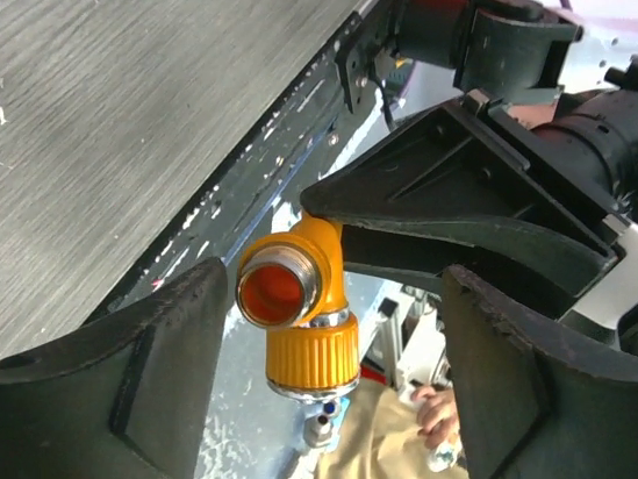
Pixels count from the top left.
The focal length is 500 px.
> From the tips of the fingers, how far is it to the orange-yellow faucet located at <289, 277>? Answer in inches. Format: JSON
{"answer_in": 0.6}
